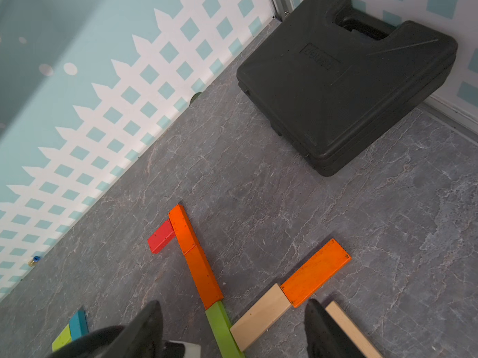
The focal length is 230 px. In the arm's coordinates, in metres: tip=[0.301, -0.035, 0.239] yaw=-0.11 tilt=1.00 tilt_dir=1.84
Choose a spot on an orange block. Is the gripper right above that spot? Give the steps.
Orange block: at (332, 257)
Where the gripper would land: (329, 308)
Error right in the image ≈ 0.013 m
Error up in the image ≈ 0.054 m
Image right, in the arm's axes = (cos(yaw), sin(yaw)) = (cos(-0.11), sin(-0.11)) = (0.994, -0.110)
Image up, in the arm's axes = (-sin(yaw), cos(yaw)) = (0.110, 0.994)
Move = error right · image right + error up · image up = 0.013 · (0.994, -0.110) + 0.054 · (0.110, 0.994) = (0.019, 0.052) m
New position = tip + move = (0.301, -0.035) + (0.019, 0.052) = (0.320, 0.017) m
Distance to move = √(0.019² + 0.052²) = 0.055 m
Lined up (within 0.02 m)? 0.055 ≥ 0.02, so no
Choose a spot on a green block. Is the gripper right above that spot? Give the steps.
Green block: at (217, 317)
Where the gripper would land: (329, 308)
Error right in the image ≈ -0.153 m
Error up in the image ≈ -0.013 m
Image right, in the arm's axes = (cos(yaw), sin(yaw)) = (cos(-0.11), sin(-0.11)) = (0.994, -0.110)
Image up, in the arm's axes = (-sin(yaw), cos(yaw)) = (0.110, 0.994)
Move = error right · image right + error up · image up = -0.153 · (0.994, -0.110) + (-0.013) · (0.110, 0.994) = (-0.154, 0.004) m
New position = tip + move = (0.301, -0.035) + (-0.154, 0.004) = (0.147, -0.031) m
Distance to move = √((-0.154)² + 0.004²) = 0.154 m
Lined up (within 0.02 m)? 0.154 ≥ 0.02, so no
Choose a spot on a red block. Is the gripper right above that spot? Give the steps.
Red block: at (160, 238)
Where the gripper would land: (329, 308)
Error right in the image ≈ -0.280 m
Error up in the image ≈ 0.104 m
Image right, in the arm's axes = (cos(yaw), sin(yaw)) = (cos(-0.11), sin(-0.11)) = (0.994, -0.110)
Image up, in the arm's axes = (-sin(yaw), cos(yaw)) = (0.110, 0.994)
Move = error right · image right + error up · image up = -0.280 · (0.994, -0.110) + 0.104 · (0.110, 0.994) = (-0.267, 0.134) m
New position = tip + move = (0.301, -0.035) + (-0.267, 0.134) = (0.034, 0.099) m
Distance to move = √((-0.267)² + 0.134²) = 0.299 m
Lined up (within 0.02 m)? 0.299 ≥ 0.02, so no
